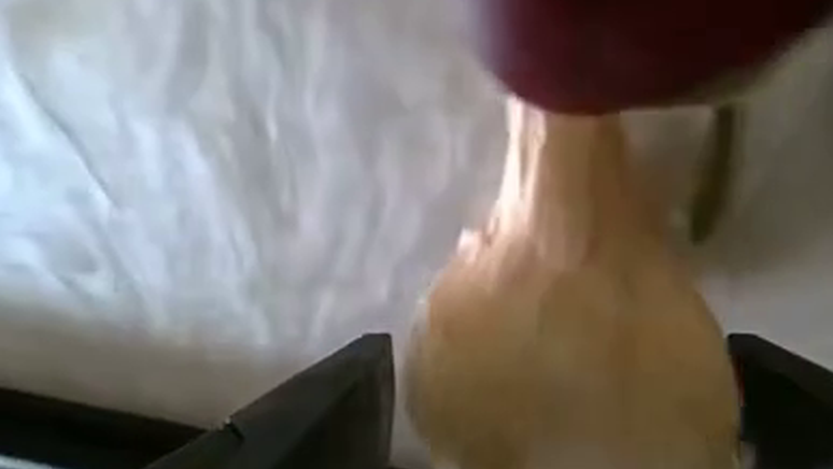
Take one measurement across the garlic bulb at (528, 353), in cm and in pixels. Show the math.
Actual size ≈ 3.6 cm
Opposite edges: (407, 410), (690, 278)
Size in the image = √((690 - 407)² + (410 - 278)²) = 312 px
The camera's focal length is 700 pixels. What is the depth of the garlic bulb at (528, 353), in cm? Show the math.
Depth = focal length · actual size / size in the image = 700 · 3.6 / 312 = 8.1 cm
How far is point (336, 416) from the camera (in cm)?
7.8
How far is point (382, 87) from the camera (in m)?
0.087
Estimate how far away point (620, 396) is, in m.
0.076
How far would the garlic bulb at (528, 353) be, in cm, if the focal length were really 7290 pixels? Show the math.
Depth = focal length · actual size / size in the image = 7290 · 3.6 / 312 = 84.1 cm
